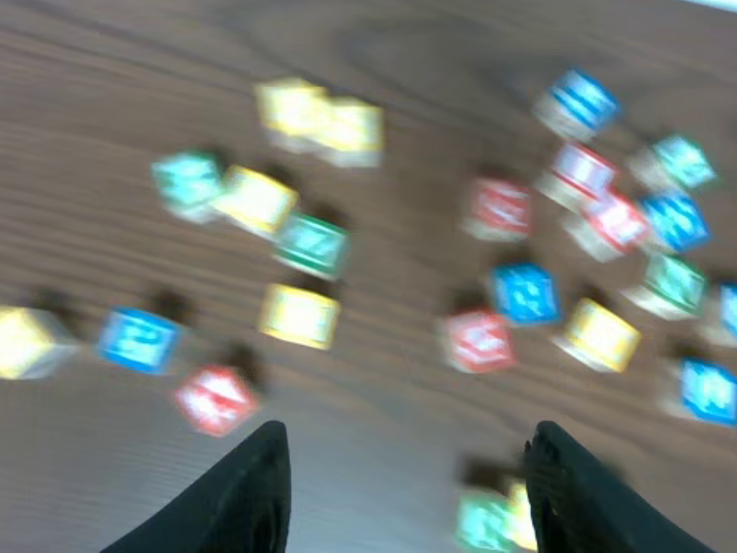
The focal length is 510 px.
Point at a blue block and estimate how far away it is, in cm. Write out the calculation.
Pixel: (140, 334)
Edges: (129, 366), (149, 313)
Size in the image = √((149 - 129)² + (366 - 313)²) = 57 px
True size ≈ 3.1 cm
Depth = focal length × true size / size in the image = 510 × 3.1 / 57 = 27.7 cm
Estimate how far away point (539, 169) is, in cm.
36.5
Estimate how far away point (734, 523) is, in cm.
33.5
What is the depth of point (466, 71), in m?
0.37
